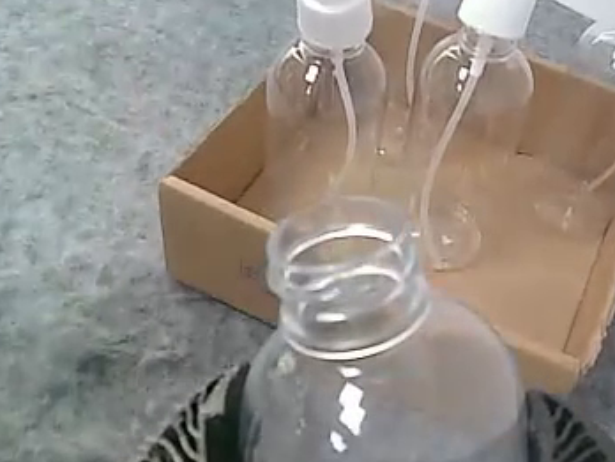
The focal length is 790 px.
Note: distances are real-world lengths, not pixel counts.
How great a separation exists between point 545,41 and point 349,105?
294mm

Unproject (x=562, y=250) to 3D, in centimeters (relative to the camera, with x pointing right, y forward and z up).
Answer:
(13.0, 39.4, -1.0)

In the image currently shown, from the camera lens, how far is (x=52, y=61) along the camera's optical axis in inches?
18.20

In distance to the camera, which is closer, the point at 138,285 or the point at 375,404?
the point at 375,404

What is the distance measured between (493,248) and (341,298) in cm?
29.1

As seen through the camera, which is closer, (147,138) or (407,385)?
(407,385)

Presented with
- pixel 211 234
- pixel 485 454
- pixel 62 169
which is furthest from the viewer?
pixel 62 169

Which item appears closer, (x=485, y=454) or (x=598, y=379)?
(x=485, y=454)

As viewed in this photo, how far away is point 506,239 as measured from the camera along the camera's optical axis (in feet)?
1.299

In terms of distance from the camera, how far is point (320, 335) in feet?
0.381

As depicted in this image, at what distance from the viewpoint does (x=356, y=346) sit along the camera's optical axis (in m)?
0.116

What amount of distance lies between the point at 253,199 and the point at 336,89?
0.107m

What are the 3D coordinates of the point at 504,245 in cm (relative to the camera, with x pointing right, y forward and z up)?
(9.9, 39.3, -0.7)

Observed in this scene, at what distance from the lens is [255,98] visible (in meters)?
0.365

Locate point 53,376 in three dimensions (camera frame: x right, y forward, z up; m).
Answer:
(-0.096, 0.323, -0.056)

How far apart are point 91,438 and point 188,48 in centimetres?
25.3

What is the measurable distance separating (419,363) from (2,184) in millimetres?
319

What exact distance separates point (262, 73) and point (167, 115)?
67 mm

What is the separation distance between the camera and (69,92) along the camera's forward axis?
0.445 metres

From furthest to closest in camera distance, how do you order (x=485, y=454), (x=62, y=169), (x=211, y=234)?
(x=62, y=169) → (x=211, y=234) → (x=485, y=454)

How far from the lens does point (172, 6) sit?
1.664 ft

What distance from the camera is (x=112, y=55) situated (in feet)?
1.544

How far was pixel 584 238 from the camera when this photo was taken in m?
0.399
